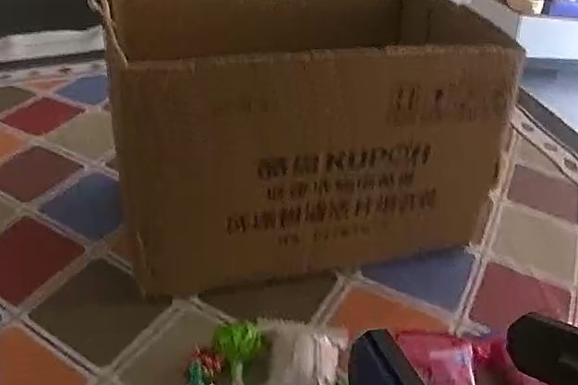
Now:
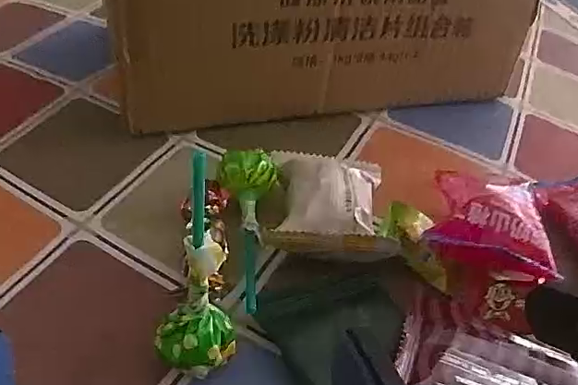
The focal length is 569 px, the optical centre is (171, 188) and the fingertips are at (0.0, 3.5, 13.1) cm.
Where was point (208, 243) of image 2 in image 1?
out of view
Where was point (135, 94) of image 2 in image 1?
[147, 270]
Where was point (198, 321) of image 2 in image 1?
out of view
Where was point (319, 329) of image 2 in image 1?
out of view
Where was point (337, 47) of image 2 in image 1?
[316, 227]
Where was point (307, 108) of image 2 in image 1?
[293, 270]
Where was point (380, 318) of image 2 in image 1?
out of view
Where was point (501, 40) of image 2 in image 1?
[464, 202]
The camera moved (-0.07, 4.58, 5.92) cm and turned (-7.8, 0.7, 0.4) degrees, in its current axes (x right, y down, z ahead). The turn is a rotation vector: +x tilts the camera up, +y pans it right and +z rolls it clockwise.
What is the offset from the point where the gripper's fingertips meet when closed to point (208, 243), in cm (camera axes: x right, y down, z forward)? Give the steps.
Same point in image 1: out of view, so can't triangulate
Depth ≈ 16.9 cm
Right of the camera = (x − centre x) × depth ÷ focal length = (208 − 171) × 16.9 ÷ 569 = 1.1 cm
Down from the camera = (y − centre y) × depth ÷ focal length = (243 − 188) × 16.9 ÷ 569 = 1.6 cm
Offset = (right, down, depth) − fingertips = (1.1, 1.6, 16.9) − (0.0, 3.5, 13.1) = (1.1, -1.9, 3.8) cm
Would closing now pinch that exact spot? no
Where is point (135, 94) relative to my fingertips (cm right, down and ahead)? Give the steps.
Same point in image 1: (147, 270)
Lens distortion: small
Corrected for the turn = (147, 270) rotated by (7.8, -0.7, -0.4) degrees = (141, 192)
Parallax in y = 192 − 94 = 98 px
Pixels from centre = 192 − 188 = 4 px
Depth = (focal length × move down − pixels from centre × move ahead) ÷ parallax = (569 × 4.58 − 4 × 5.92) ÷ 98 = (2606.02 − 23.68) ÷ 98 = 2582.34 ÷ 98 = 26.4 cm
Right of the camera = (x − centre x) × depth ÷ focal length = (135 − 171) × 26.4 ÷ 569 = -1.7 cm
Down from the camera = (y − centre y) × depth ÷ focal length = (94 − 188) × 26.4 ÷ 569 = -4.4 cm
Offset = (right, down, depth) − fingertips = (-1.7, -4.4, 26.4) − (0.0, 3.5, 13.1) = (-1.7, -7.9, 13.3) cm
Would closing now pinch that exact spot? no
